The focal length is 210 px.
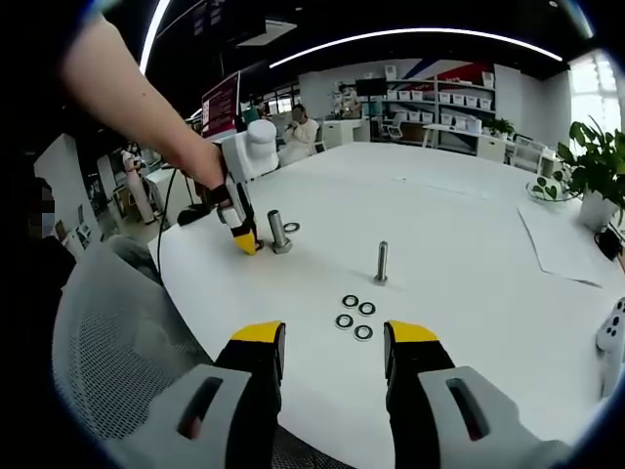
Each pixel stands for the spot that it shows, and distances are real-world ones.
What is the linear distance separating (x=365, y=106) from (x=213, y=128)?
3.781 metres

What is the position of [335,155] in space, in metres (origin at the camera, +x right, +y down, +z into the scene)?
(0.038, -0.350, 0.885)

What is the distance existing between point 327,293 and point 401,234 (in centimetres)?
16.7

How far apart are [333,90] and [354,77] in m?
0.685

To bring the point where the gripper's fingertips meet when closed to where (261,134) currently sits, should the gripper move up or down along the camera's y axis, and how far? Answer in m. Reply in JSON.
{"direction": "up", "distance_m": 0.180}

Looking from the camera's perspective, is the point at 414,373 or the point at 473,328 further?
the point at 473,328

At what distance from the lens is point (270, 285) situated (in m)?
0.268

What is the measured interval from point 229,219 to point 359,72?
18.721 ft

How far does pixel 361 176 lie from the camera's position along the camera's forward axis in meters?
0.606

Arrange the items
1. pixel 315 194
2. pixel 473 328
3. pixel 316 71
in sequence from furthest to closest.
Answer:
1. pixel 316 71
2. pixel 315 194
3. pixel 473 328

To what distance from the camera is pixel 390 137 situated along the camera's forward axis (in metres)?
4.005

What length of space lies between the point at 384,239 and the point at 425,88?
508.8 cm

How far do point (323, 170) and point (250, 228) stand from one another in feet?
1.511

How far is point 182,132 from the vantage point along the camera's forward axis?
197mm

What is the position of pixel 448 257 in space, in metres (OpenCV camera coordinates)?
(0.180, 0.035, 0.267)

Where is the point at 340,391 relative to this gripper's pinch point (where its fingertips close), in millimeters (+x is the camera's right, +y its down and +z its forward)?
(0, 84, 16)

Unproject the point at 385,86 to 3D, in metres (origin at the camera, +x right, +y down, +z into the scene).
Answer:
(1.057, -2.674, 2.951)

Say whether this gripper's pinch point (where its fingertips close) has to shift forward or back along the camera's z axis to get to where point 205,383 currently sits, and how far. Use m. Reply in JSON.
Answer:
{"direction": "back", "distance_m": 0.079}

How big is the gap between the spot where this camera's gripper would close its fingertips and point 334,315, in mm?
98

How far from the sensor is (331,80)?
4.510m

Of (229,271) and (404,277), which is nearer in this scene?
(404,277)

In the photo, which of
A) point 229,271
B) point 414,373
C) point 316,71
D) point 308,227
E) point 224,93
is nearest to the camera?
point 414,373

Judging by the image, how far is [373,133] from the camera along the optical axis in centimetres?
385.4

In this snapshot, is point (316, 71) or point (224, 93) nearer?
point (224, 93)

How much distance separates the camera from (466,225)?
0.329 m

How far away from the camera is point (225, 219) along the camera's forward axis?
0.903 ft

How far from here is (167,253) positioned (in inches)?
14.53
